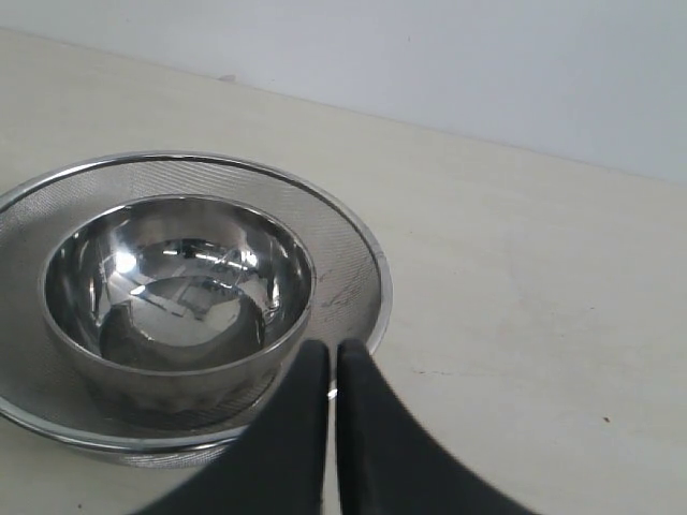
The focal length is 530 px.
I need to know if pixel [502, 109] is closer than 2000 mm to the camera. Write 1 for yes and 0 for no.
1
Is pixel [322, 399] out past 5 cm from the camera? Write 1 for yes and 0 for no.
1
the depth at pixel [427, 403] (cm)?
32.6 cm
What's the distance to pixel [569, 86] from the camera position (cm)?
59.6 cm
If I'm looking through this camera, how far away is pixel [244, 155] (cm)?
54.0 cm
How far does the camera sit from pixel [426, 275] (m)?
0.428 m
